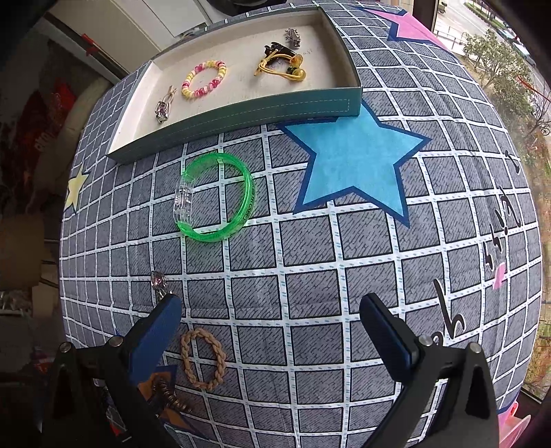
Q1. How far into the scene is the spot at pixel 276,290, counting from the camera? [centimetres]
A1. 15.0 centimetres.

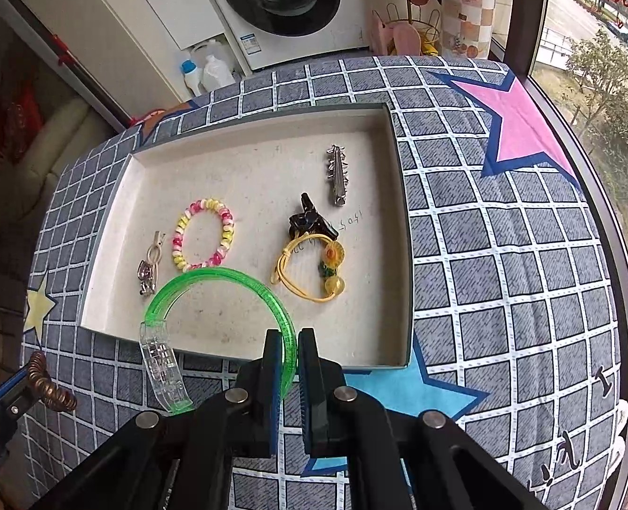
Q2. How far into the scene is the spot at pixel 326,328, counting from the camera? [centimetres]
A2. 19.6 centimetres.

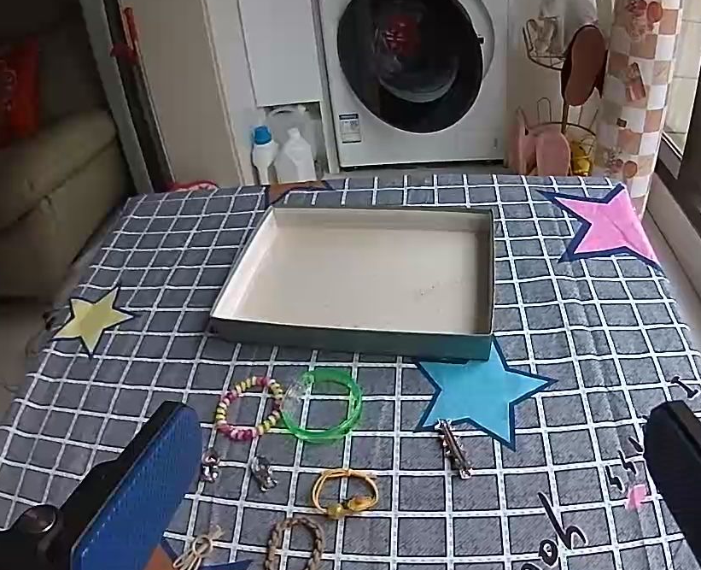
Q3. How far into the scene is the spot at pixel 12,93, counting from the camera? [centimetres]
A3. 145.2 centimetres.

